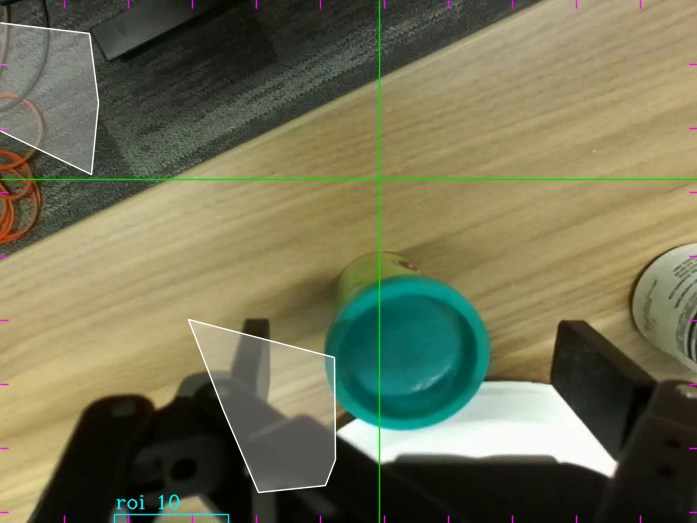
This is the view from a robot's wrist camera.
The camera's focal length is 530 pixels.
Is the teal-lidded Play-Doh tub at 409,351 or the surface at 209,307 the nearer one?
The teal-lidded Play-Doh tub at 409,351 is closer.
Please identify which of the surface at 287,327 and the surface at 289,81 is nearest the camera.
The surface at 287,327 is closest.
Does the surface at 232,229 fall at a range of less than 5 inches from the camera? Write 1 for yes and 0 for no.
0
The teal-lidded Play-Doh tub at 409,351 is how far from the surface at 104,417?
I get 3.8 inches.
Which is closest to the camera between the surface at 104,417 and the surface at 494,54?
Should be the surface at 104,417.
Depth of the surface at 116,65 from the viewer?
Roughly 45.4 inches.
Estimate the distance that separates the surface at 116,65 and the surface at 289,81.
roughly 15.1 inches
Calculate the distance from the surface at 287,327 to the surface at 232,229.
Close to 1.8 inches.
